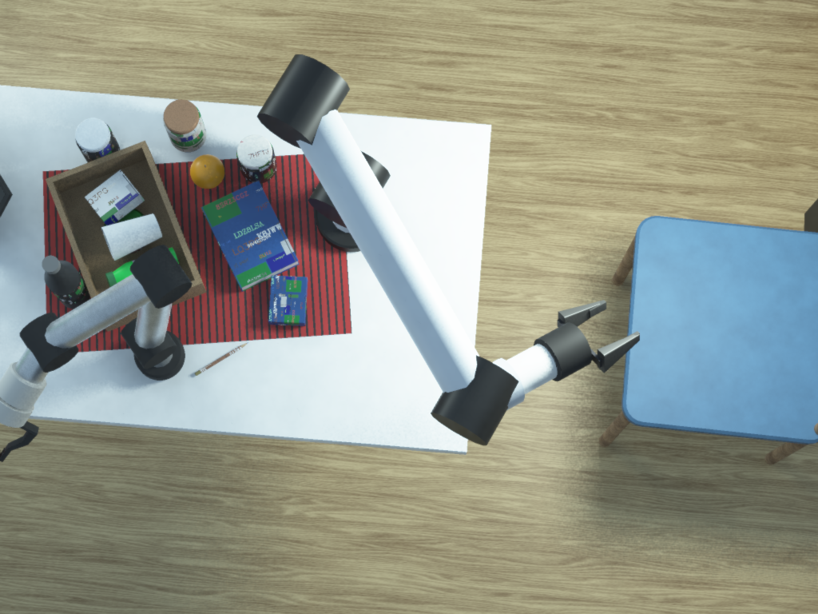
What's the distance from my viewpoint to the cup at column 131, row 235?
3.08 m
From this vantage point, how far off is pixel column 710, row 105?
3.98 m
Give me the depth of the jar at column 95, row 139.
3.10 m
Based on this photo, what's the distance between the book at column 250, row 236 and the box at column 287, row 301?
0.14 m
